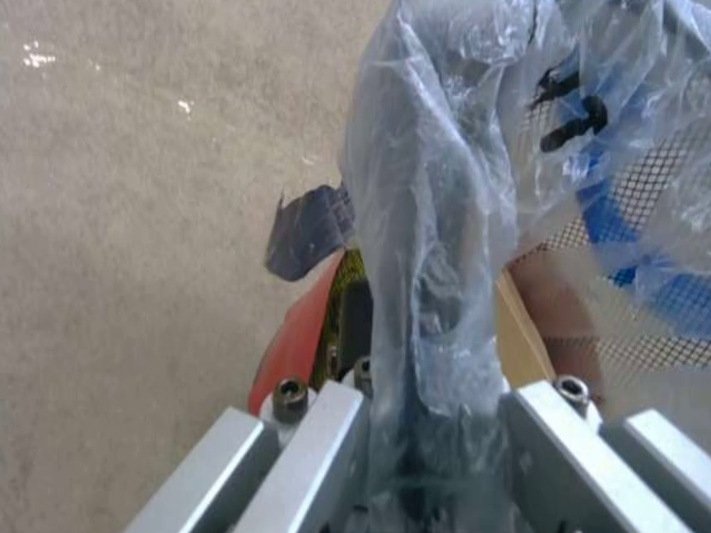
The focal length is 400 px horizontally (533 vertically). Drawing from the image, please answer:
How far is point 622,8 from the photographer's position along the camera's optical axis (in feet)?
0.413

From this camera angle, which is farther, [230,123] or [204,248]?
[230,123]

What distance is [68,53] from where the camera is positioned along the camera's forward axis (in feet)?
1.657

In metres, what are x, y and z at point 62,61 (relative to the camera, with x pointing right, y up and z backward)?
(-0.358, 0.188, -0.498)

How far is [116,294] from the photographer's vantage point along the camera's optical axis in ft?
1.405

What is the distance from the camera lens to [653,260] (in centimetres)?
18.3

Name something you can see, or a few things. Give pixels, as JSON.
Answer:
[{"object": "red bin wall", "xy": [299, 339]}]

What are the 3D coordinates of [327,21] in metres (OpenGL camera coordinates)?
(-0.052, 0.343, -0.755)

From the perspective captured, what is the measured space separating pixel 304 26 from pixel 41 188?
0.456m

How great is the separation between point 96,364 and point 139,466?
8.7 cm

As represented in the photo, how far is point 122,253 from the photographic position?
1.464ft

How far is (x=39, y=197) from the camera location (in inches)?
16.98

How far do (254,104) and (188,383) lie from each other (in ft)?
1.073

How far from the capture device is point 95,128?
48.5 cm

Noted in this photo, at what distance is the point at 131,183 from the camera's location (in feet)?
1.571

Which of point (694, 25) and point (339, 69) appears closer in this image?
point (694, 25)

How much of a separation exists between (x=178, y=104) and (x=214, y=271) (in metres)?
0.193

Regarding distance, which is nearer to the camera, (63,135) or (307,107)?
(63,135)
